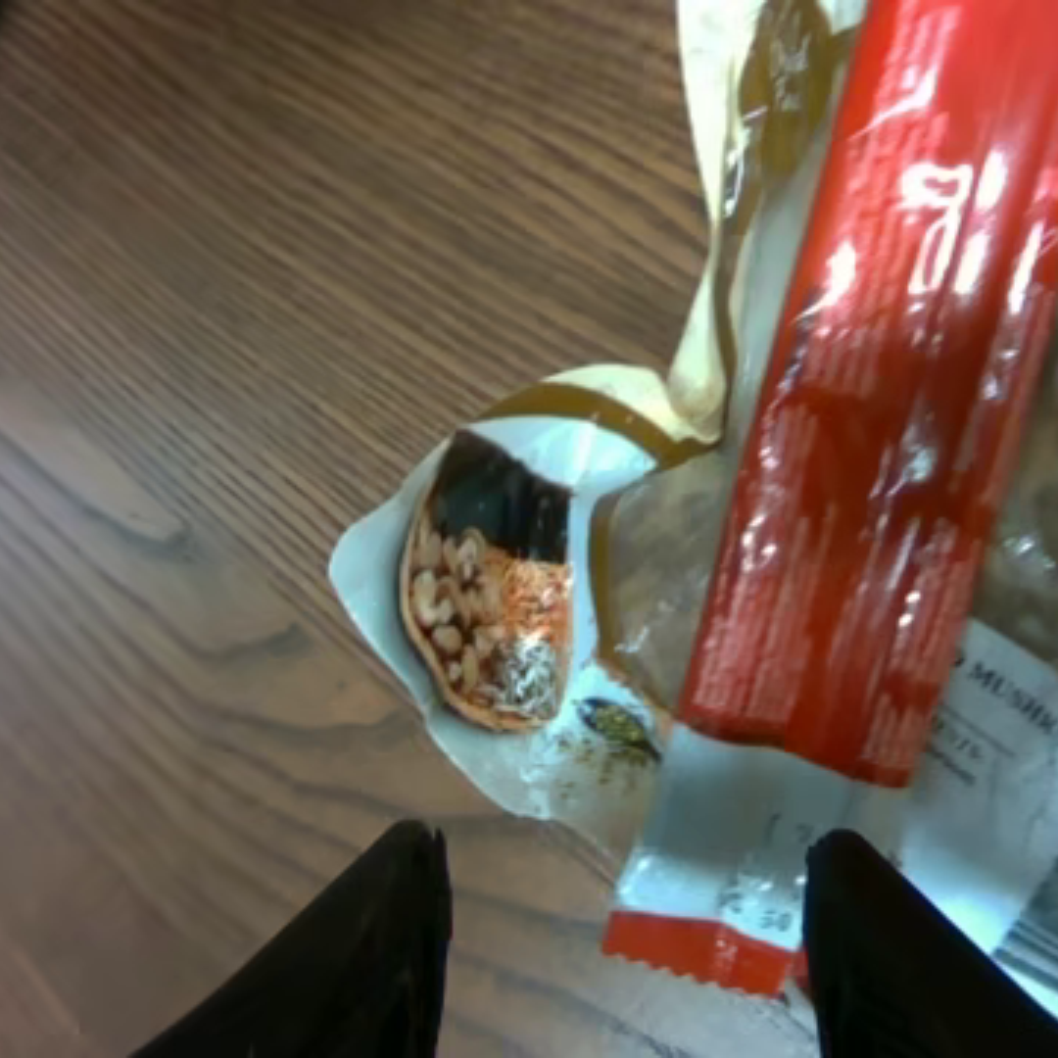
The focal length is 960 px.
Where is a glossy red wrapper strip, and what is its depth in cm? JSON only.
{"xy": [985, 83], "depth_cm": 10.0}
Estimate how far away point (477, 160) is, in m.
0.178
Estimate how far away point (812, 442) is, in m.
0.103
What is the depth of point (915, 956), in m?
0.066
